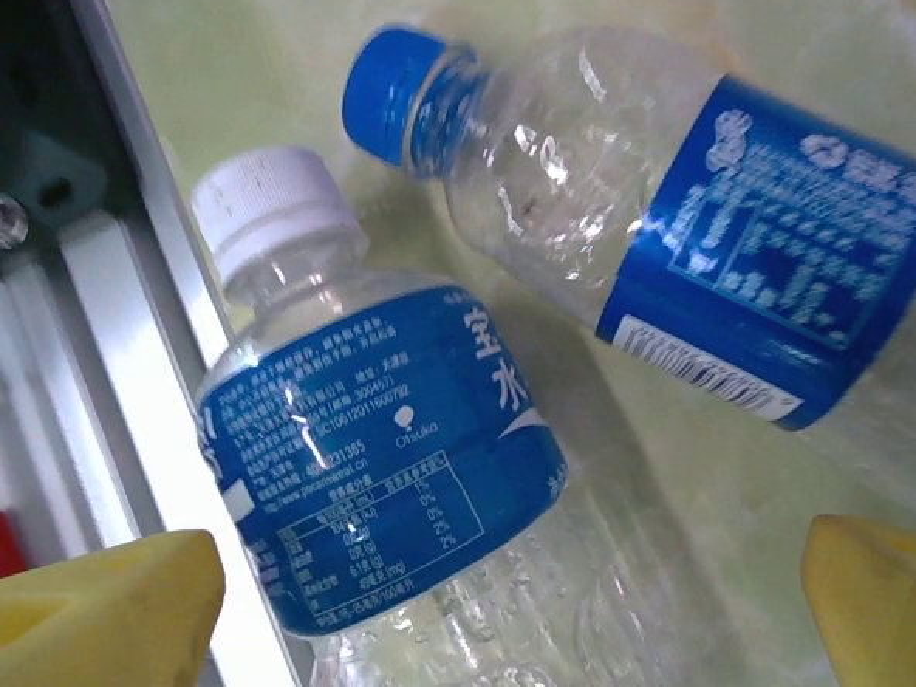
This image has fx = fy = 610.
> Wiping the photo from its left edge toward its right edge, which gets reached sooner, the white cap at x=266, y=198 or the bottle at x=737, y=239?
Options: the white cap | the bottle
the white cap
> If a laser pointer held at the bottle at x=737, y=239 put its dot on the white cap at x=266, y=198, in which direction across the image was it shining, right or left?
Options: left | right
left
